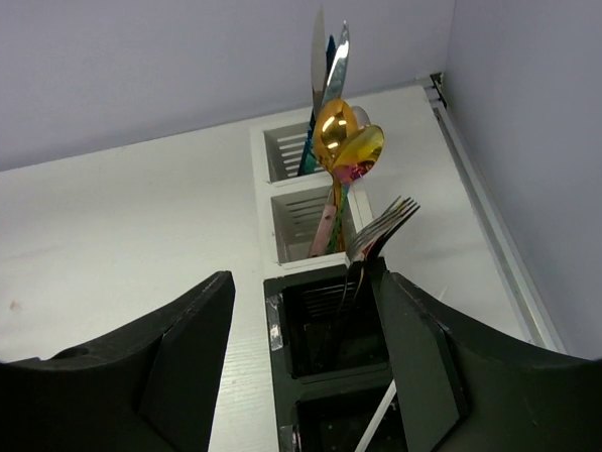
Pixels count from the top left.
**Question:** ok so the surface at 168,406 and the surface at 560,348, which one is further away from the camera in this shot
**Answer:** the surface at 560,348

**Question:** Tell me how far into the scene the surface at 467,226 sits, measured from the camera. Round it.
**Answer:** 48cm

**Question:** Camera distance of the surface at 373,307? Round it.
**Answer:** 39cm

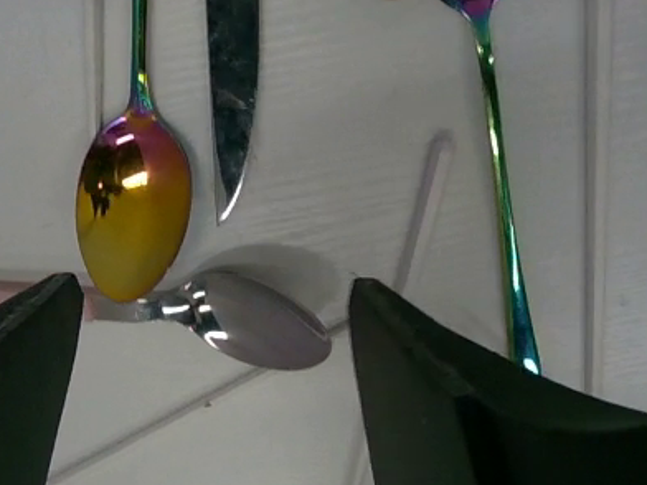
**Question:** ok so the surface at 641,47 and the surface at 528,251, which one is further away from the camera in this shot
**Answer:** the surface at 528,251

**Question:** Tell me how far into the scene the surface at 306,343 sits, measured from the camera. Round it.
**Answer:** 25cm

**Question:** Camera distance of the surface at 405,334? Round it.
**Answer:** 11cm

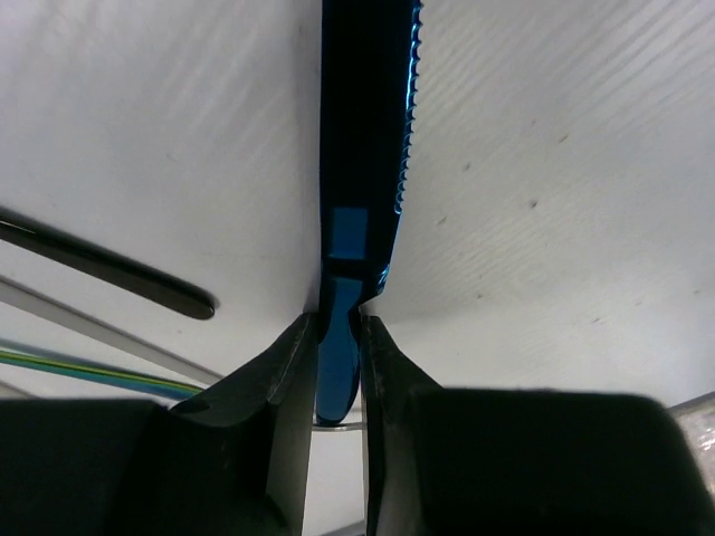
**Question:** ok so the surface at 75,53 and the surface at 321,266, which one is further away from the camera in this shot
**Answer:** the surface at 321,266

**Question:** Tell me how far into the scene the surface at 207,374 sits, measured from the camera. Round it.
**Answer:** 17cm

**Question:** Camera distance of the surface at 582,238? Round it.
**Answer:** 13cm

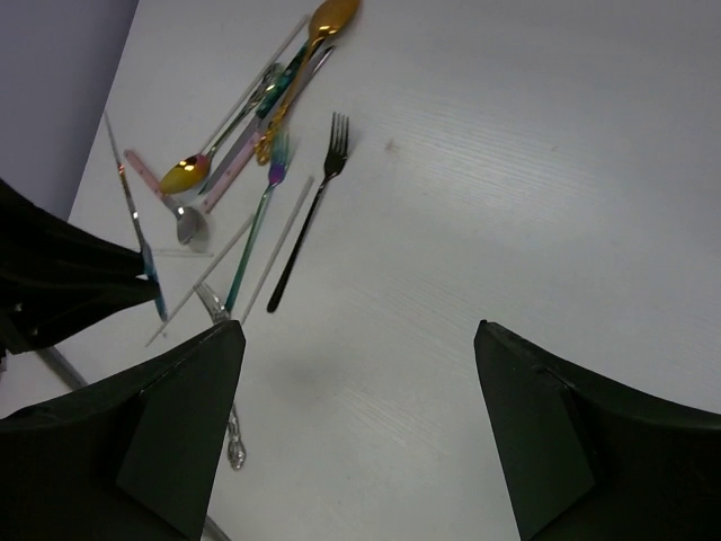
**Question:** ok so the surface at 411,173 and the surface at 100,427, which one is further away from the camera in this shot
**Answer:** the surface at 411,173

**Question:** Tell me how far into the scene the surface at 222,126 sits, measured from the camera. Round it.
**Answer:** 52cm

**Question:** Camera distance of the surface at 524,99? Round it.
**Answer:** 36cm

